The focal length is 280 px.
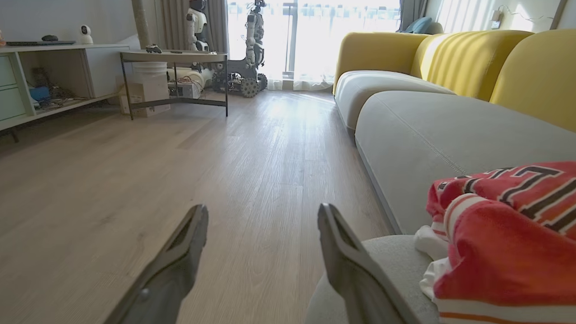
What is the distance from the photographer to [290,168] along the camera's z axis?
1.406 meters

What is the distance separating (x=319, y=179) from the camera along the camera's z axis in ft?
4.318

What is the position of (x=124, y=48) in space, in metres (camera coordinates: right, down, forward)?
(-1.274, -0.890, 2.067)

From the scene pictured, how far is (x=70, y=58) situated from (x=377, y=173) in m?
2.055

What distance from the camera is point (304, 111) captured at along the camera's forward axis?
261.4 cm

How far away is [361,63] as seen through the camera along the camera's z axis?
2678 mm

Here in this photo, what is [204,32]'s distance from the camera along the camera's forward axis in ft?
10.675

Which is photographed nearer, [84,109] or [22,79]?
[22,79]

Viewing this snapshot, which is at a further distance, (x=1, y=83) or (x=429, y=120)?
(x=1, y=83)

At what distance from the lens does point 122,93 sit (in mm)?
2095

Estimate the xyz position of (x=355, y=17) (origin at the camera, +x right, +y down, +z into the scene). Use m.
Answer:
(0.811, -1.755, 3.496)

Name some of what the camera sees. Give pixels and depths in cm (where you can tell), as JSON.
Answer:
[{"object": "small table", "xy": [174, 56]}, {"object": "seat", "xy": [434, 129], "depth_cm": 82.8}]

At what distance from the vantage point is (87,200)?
3.296 feet

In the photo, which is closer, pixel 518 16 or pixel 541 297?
pixel 541 297

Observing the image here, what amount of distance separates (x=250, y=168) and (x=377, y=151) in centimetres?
59.4

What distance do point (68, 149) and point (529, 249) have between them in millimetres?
1903

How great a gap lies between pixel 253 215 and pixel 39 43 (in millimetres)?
1778

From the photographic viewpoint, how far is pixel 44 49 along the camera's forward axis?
56.82 inches
